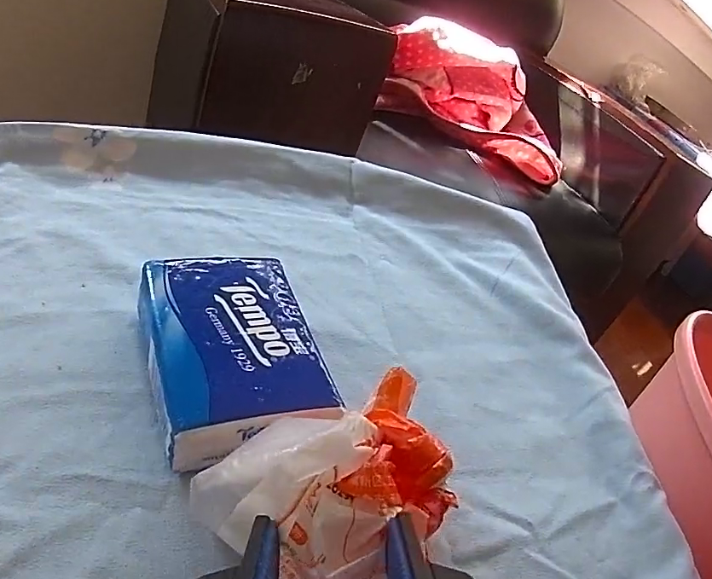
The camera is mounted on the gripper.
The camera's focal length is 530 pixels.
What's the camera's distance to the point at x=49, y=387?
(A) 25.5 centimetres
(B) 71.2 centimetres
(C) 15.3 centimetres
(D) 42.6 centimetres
C
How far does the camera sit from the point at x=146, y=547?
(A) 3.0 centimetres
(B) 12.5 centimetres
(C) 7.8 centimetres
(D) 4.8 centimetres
B
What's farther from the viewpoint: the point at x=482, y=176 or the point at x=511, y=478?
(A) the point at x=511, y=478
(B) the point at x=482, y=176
B
